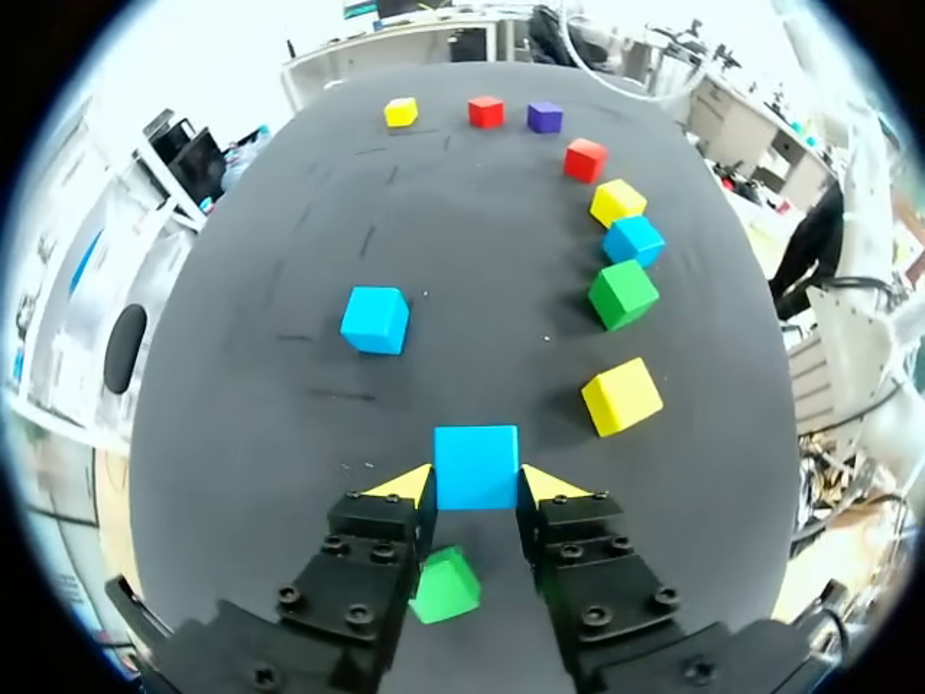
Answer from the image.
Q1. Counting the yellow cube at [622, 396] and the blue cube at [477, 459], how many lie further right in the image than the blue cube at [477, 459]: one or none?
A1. One.

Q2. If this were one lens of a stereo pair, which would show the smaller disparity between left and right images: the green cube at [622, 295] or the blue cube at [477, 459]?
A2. The green cube.

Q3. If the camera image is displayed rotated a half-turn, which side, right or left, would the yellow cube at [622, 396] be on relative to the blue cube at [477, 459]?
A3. Left.

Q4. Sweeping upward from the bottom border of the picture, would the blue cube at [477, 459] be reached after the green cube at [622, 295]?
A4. No.

